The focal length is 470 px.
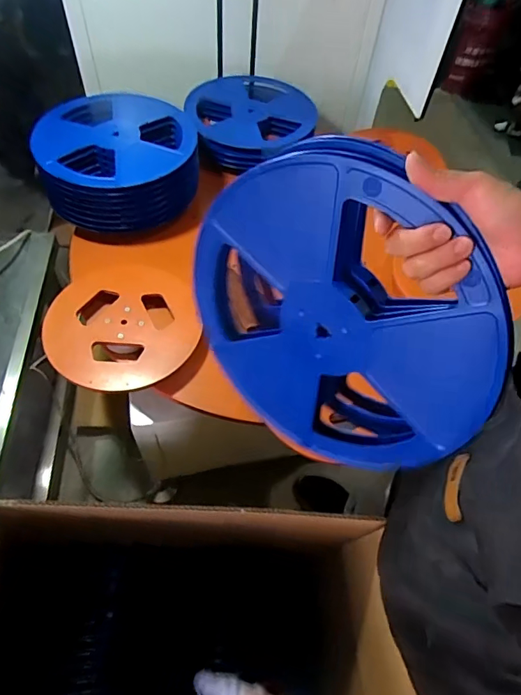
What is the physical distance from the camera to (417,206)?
0.354 metres

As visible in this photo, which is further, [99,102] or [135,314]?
[99,102]

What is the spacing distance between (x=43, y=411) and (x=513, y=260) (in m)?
1.286

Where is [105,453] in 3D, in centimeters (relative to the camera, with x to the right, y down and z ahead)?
(-41.0, 28.0, 124.6)

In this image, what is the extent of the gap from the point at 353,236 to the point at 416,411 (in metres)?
0.174

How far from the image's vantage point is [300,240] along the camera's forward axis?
431 millimetres

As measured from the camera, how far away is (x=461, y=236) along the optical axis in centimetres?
34.5

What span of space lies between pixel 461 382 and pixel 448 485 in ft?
0.290

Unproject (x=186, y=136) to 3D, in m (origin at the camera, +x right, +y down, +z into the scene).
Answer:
(-0.159, -0.455, 1.016)

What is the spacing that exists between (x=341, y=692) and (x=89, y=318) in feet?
2.405

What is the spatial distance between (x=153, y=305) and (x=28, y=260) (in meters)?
0.351

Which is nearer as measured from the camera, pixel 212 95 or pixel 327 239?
pixel 327 239

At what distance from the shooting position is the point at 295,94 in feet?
3.932

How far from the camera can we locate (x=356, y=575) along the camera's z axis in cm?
72.5

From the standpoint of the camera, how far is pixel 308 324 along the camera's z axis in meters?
0.472

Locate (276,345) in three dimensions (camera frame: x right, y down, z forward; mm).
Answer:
(17, -2, 512)

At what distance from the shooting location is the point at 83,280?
2.939 ft

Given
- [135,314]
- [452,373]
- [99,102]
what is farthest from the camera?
[99,102]

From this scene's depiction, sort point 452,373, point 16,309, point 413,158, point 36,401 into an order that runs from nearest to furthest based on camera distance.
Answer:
point 413,158, point 452,373, point 16,309, point 36,401

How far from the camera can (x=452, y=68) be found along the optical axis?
7.604 ft

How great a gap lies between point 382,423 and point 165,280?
556mm

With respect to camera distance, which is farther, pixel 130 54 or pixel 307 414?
pixel 130 54

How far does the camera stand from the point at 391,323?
1.377ft
